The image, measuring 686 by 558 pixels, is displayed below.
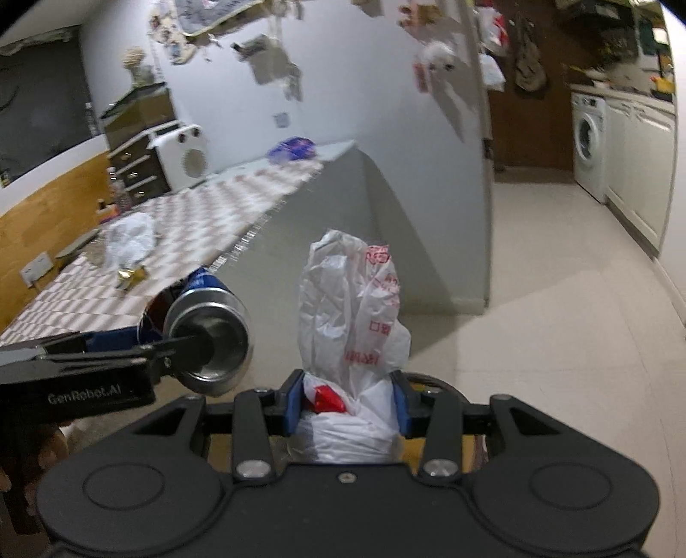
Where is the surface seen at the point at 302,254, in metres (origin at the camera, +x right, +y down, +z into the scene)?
(-0.091, -0.083, 0.599)

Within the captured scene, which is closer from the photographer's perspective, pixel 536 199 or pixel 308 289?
pixel 308 289

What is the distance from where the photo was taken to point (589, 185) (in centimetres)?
191.2

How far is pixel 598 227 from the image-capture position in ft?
5.12

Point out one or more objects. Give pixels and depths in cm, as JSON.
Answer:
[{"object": "pale crumpled bag", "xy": [129, 241], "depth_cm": 51.1}]

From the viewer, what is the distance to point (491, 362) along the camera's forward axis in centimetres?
105.5

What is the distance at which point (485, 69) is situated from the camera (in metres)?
1.74

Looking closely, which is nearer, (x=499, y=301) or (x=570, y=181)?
(x=499, y=301)

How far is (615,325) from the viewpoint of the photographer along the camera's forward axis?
3.240 feet

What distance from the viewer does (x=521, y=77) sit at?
2.02 metres

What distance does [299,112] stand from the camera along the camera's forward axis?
96.4cm

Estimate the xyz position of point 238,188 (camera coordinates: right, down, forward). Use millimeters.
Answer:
(-280, -273, 731)

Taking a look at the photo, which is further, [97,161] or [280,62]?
[97,161]

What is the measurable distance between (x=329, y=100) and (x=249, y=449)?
1094 millimetres

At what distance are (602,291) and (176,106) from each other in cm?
208.5

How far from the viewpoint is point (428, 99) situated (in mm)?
826

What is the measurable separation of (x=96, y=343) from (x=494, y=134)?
312.0cm

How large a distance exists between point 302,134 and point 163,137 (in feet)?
1.61
